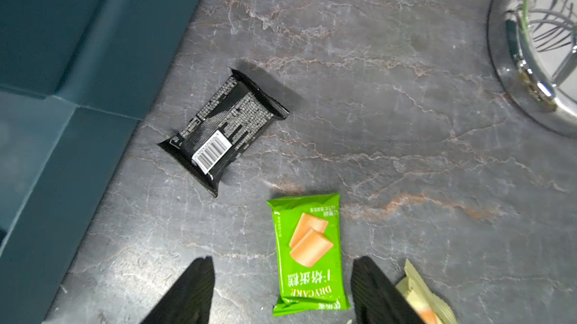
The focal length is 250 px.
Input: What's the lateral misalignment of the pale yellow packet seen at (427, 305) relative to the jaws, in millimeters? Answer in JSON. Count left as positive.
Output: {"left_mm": -96}
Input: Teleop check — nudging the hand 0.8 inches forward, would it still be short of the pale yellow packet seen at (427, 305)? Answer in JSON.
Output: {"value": true}
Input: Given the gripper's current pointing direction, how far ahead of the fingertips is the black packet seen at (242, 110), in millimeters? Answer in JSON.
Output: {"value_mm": 96}
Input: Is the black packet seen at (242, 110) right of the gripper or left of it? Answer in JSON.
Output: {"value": "left"}
